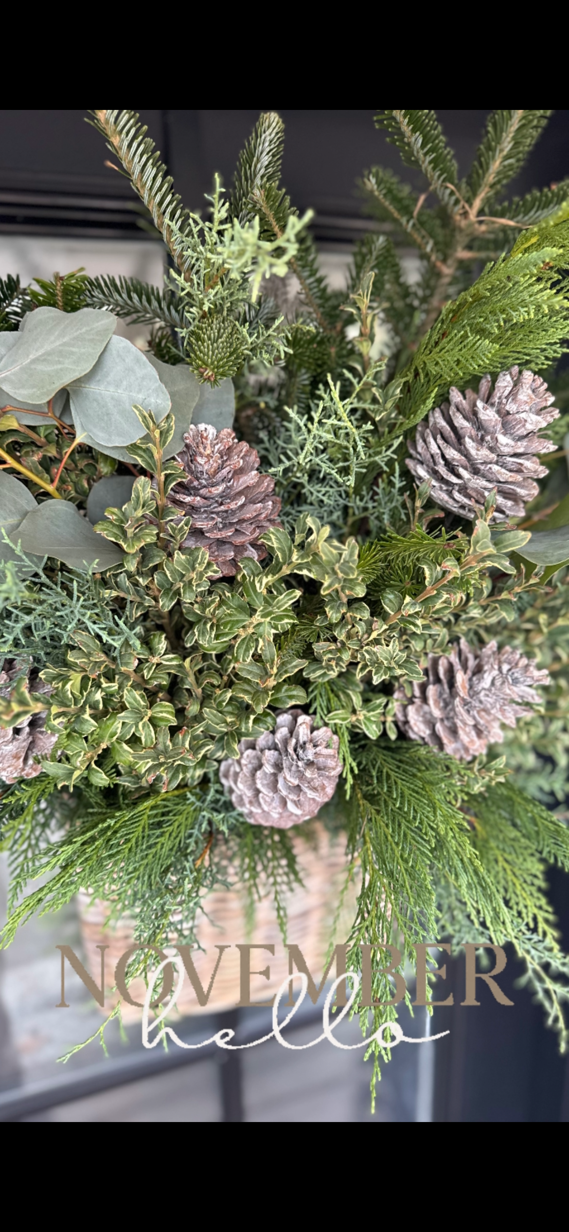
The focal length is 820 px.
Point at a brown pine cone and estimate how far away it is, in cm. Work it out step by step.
Location: (470, 698)
Opposite edges: (400, 728), (544, 670)
Size in pixels = √((544 − 400)² + (728 − 670)²) = 155 px
True size ≈ 8.6 cm
Distance from the camera = focal length × true size ÷ size in pixels = 820 × 8.6 ÷ 155 = 45.5 cm
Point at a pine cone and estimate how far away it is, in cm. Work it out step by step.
Location: (486, 445)
Opposite edges: (434, 499), (544, 382)
Size in pixels = √((544 − 434)² + (499 − 382)²) = 161 px
True size ≈ 7.7 cm
Distance from the camera = focal length × true size ÷ size in pixels = 820 × 7.7 ÷ 161 = 39.2 cm
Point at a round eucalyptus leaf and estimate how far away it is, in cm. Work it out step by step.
Location: (117, 394)
Opposite edges: (98, 446), (137, 348)
Size in pixels = √((137 − 98)² + (446 − 348)²) = 105 px
True size ≈ 4.8 cm
Distance from the camera = focal length × true size ÷ size in pixels = 820 × 4.8 ÷ 105 = 37.5 cm
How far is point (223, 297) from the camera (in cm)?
37.6
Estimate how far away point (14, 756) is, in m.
0.40
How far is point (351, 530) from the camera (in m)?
0.46
